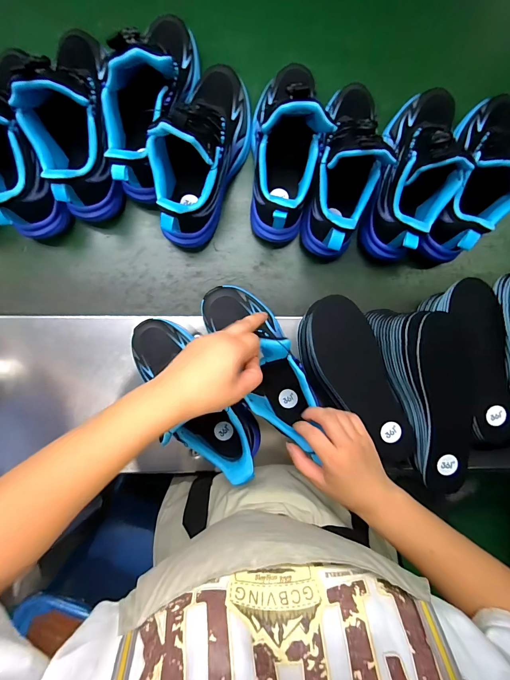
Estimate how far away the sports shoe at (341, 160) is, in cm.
42.0
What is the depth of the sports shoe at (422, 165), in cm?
43.2
